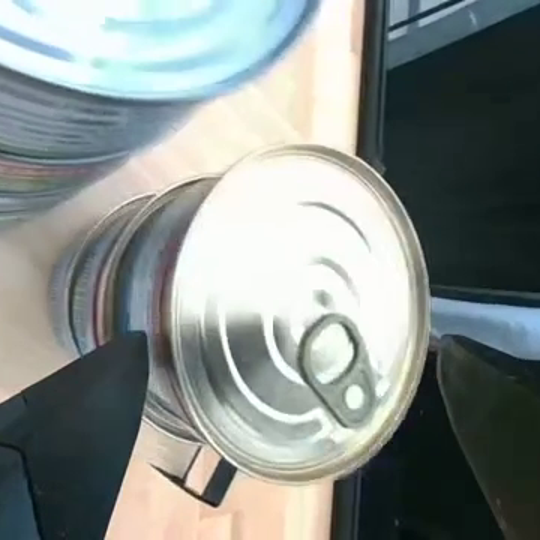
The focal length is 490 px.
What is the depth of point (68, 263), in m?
0.196
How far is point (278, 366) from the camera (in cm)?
11.6
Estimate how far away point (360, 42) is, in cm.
52.8
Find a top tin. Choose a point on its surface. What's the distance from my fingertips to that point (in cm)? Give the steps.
Where the fingertips would meet: pixel (298, 356), depth: about 10.9 cm
Top tin: pixel (297, 324), depth: about 11.9 cm
Forward = object depth - fingertip depth = 11.9 - 10.9 = 1.0 cm
Right of the fingertips: about 0.1 cm
Down from the fingertips: about -0.6 cm
Total distance = sqrt(forward^2 + right^2 + down^2) = sqrt(1.0^2 + 0.1^2 + (-0.6)^2) = 1.2 cm
